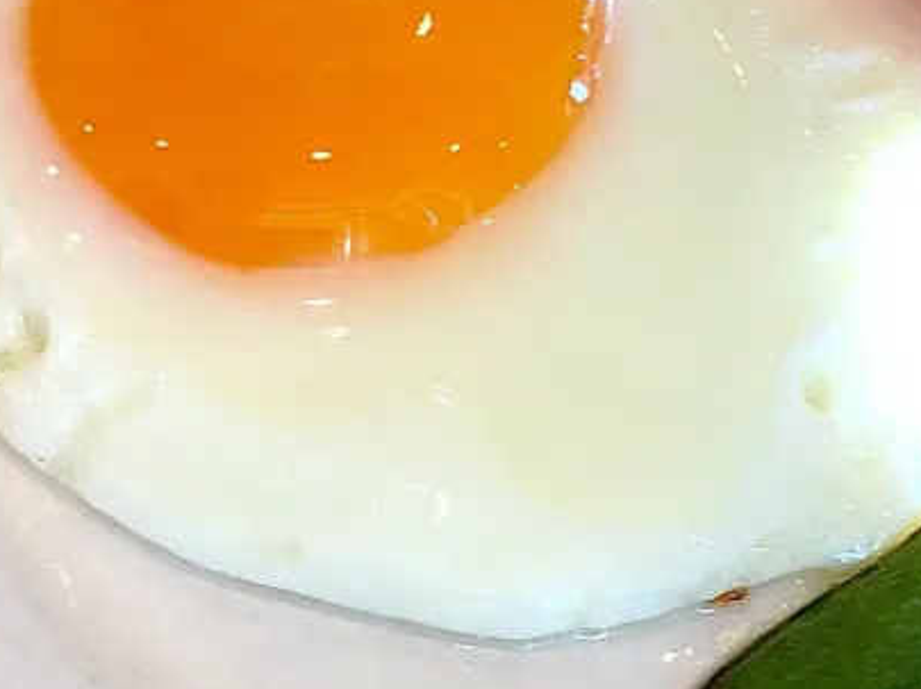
Input: Tell me how far into the scene the egg yolk sits, measured from the camera. Tell me briefly.
Output: Close to 235mm.
